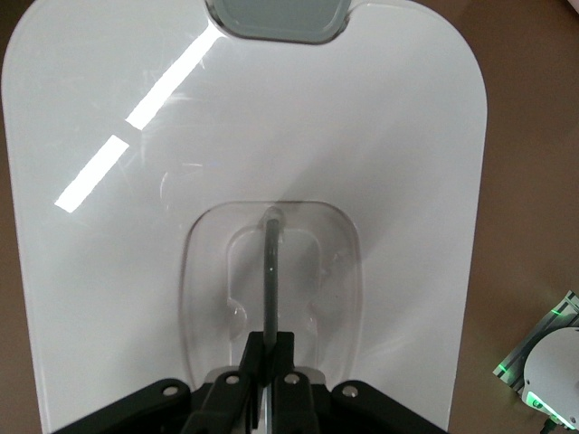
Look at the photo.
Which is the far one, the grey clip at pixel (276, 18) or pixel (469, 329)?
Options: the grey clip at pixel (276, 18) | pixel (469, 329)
pixel (469, 329)
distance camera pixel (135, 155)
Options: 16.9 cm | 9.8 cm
16.9 cm
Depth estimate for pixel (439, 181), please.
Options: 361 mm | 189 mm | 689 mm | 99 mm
189 mm
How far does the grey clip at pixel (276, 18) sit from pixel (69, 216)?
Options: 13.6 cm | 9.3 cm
13.6 cm
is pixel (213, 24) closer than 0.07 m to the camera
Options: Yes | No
No
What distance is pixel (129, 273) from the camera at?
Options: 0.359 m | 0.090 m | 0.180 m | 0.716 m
0.180 m
